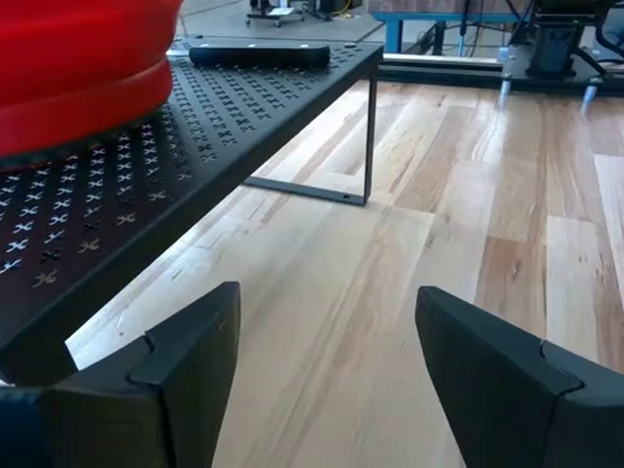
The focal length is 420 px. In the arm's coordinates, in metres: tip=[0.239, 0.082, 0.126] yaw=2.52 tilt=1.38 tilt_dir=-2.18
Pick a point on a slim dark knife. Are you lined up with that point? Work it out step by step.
Slim dark knife: pixel (259, 55)
Going straight down, the gripper lands: below the picture
Error right in the picture ~ -0.034 m
Error up in the picture ~ 0.241 m
Picture right, in the arm's axes = (cos(yaw), sin(yaw)) = (cos(2.52), sin(2.52)) = (-0.813, 0.582)
Picture up, in the arm's axes = (-sin(yaw), cos(yaw)) = (-0.582, -0.813)
Move = error right * picture right + error up * picture up = -0.034 * (-0.813, 0.582) + 0.241 * (-0.582, -0.813) = (-0.113, -0.216) m
New position = tip + move = (0.239, 0.082) + (-0.113, -0.216) = (0.126, -0.134) m
Distance to move = sqrt((-0.113)**2 + (-0.216)**2) = 0.244 m
Lined up (within 0.02 m)? 0.244 >= 0.02, so no
